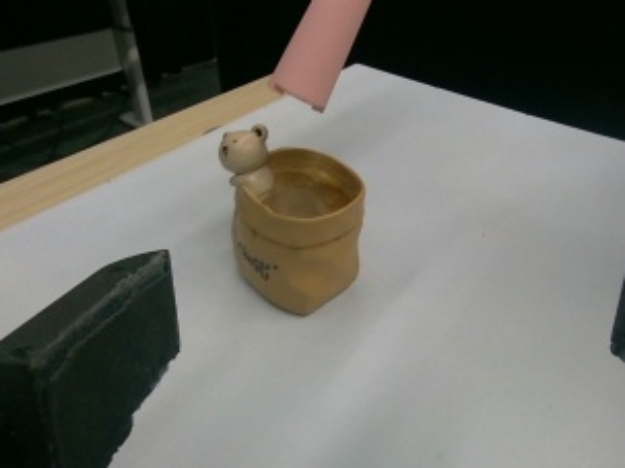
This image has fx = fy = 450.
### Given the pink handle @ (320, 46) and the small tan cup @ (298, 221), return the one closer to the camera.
Pretty sure it's the pink handle.

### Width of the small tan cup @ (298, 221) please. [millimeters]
74 millimetres or so.

